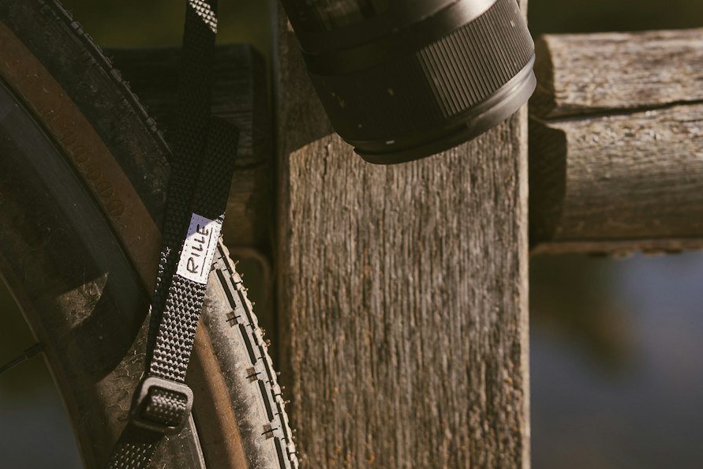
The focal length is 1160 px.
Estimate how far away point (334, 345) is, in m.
0.529
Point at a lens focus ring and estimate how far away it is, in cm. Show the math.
Location: (435, 89)
Edges: (338, 132), (532, 44)
Size in the image = √((532 − 338)² + (132 − 44)²) = 213 px
Physical size ≈ 7.8 cm
Depth = focal length × physical size / size in the image = 1160 × 7.8 / 213 = 42.5 cm
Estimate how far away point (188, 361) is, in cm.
42.6
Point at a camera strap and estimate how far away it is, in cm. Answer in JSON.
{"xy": [170, 286], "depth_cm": 43.0}
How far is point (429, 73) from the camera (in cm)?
41.4
